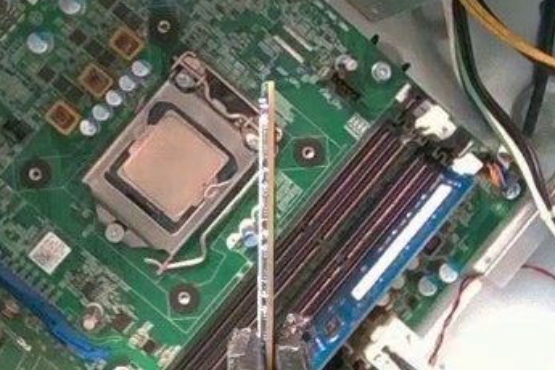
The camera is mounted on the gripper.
Of right or left, which half of the picture contains the processor socket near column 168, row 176? Left.
If the processor socket were pushed directly away from the centre of the photo, which way would it move in the image, left or right? Left.
